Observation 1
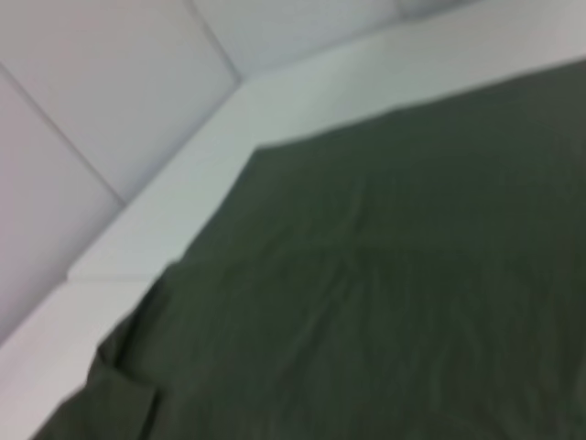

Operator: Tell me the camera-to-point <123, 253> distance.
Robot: 80.2cm
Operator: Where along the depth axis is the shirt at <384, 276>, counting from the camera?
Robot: 46.7cm
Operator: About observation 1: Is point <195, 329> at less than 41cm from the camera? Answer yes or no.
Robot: no
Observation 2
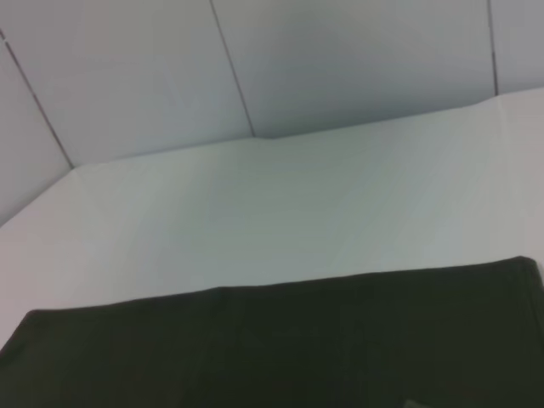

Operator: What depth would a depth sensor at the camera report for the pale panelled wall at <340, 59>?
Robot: 78.7cm
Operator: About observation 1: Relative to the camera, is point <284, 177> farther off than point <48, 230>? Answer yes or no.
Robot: no
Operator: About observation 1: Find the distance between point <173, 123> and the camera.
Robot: 105.1cm
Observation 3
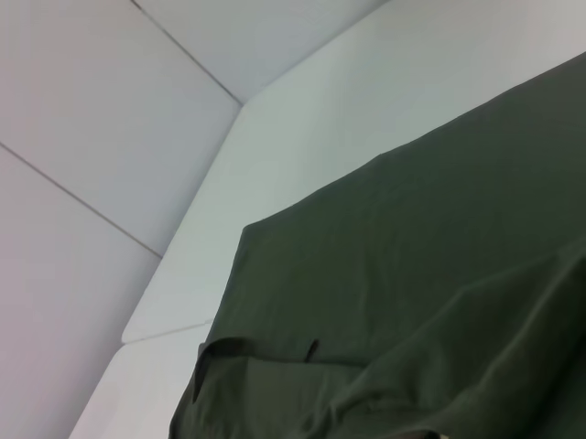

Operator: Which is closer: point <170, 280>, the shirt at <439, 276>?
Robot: the shirt at <439, 276>
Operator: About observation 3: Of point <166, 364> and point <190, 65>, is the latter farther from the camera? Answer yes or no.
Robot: yes
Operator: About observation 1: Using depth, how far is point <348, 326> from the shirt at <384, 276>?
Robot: 5.6cm
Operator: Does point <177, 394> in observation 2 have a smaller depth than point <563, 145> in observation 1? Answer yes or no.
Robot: yes
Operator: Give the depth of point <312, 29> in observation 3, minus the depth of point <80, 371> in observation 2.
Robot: 53.2cm
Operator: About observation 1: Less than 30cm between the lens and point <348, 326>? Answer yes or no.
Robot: no
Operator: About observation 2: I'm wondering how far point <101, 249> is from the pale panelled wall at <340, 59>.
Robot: 44.4cm
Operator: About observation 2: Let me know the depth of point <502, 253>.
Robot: 45.9cm
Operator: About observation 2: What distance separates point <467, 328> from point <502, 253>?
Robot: 9.9cm
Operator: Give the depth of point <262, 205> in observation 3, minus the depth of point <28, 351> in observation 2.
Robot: 26.1cm
